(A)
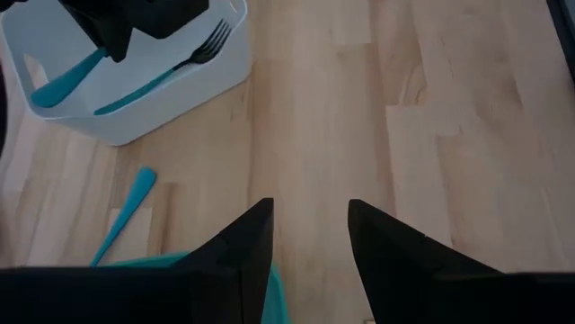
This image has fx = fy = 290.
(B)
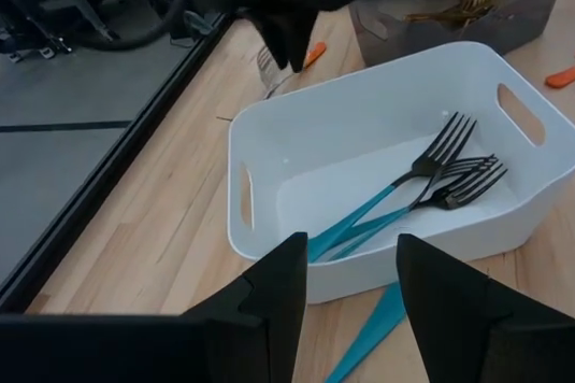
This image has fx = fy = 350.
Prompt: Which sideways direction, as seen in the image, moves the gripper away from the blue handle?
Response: Left

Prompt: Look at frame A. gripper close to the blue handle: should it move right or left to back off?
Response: Right

